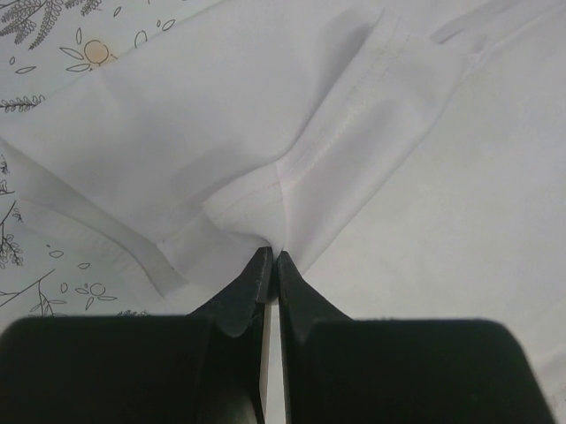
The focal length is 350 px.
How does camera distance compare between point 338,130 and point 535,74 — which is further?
point 535,74

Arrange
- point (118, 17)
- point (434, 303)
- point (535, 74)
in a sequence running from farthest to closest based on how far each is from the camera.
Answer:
point (434, 303) → point (535, 74) → point (118, 17)

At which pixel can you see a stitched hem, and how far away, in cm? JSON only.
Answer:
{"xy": [317, 140], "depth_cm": 17.9}

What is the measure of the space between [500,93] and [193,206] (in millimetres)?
187

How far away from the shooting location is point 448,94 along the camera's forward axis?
17.9 cm

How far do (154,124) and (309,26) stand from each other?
0.091 meters

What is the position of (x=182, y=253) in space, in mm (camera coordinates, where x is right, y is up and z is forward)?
(-51, -21, 190)

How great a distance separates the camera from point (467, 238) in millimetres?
225

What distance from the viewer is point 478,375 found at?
0.099 ft

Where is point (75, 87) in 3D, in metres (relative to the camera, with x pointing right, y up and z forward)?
(-0.096, 0.061, 0.164)

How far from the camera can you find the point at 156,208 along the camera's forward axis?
0.183 metres

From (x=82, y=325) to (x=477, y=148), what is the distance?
0.228 meters

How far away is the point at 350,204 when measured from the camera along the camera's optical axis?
18.1cm

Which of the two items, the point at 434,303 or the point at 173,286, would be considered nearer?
the point at 173,286

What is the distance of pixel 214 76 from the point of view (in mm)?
171

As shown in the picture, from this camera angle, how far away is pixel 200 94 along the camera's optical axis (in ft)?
0.565

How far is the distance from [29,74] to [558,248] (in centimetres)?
33.5

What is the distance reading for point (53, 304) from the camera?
0.195 meters
